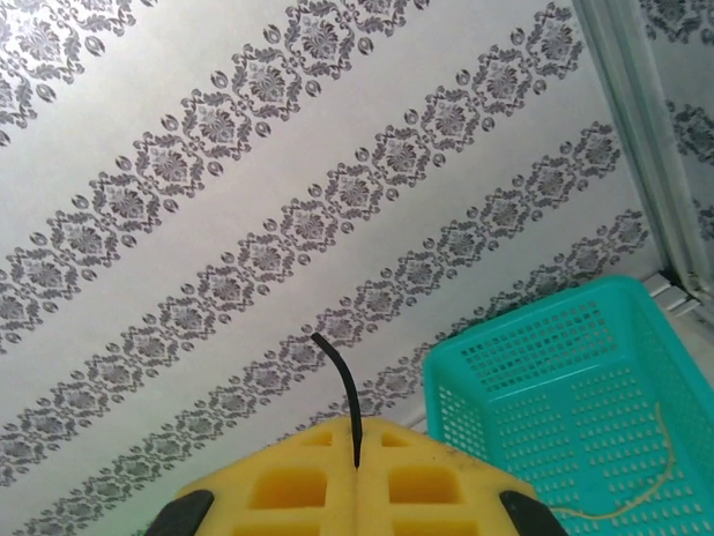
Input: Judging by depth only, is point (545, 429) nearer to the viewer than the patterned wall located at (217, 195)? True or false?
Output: False
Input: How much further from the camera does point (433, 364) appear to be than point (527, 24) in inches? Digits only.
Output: 6
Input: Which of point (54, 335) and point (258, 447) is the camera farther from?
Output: point (258, 447)
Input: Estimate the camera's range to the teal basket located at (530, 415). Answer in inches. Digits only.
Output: 22
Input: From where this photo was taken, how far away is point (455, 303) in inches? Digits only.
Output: 23
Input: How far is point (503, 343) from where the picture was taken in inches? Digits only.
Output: 22
